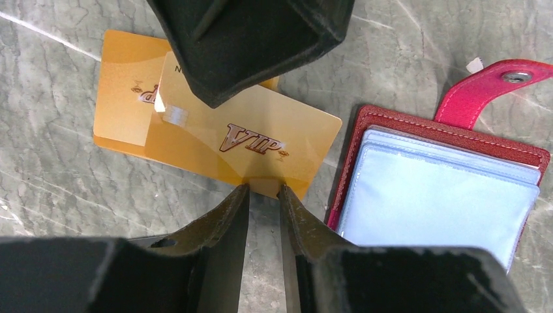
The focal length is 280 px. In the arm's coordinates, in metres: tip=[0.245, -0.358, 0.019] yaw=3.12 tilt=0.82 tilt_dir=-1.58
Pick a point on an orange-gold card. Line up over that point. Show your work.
Orange-gold card: pixel (256, 141)
Spot straight below the gripper: (264, 191)
Error right in the picture ~ -0.004 m
Error up in the picture ~ 0.026 m
Picture right, in the arm's axes = (cos(yaw), sin(yaw)) = (cos(3.12), sin(3.12)) = (-1.000, 0.022)
Picture up, in the arm's axes = (-sin(yaw), cos(yaw)) = (-0.022, -1.000)
Move = error right * picture right + error up * picture up = -0.004 * (-1.000, 0.022) + 0.026 * (-0.022, -1.000) = (0.003, -0.026) m
New position = tip + move = (0.245, -0.358) + (0.003, -0.026) = (0.248, -0.384) m
Length of the move = sqrt(0.003**2 + (-0.026)**2) = 0.026 m
Lined up already (within 0.02 m)? 0.026 >= 0.02, so no
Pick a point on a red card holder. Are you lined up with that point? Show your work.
Red card holder: pixel (509, 74)
Spot straight below the gripper: (264, 191)
Error right in the picture ~ 0.102 m
Error up in the picture ~ 0.054 m
Picture right, in the arm's axes = (cos(yaw), sin(yaw)) = (cos(3.12), sin(3.12)) = (-1.000, 0.022)
Picture up, in the arm's axes = (-sin(yaw), cos(yaw)) = (-0.022, -1.000)
Move = error right * picture right + error up * picture up = 0.102 * (-1.000, 0.022) + 0.054 * (-0.022, -1.000) = (-0.103, -0.052) m
New position = tip + move = (0.245, -0.358) + (-0.103, -0.052) = (0.142, -0.410) m
Length of the move = sqrt((-0.103)**2 + (-0.052)**2) = 0.115 m
Lined up (within 0.02 m)? 0.115 >= 0.02, so no
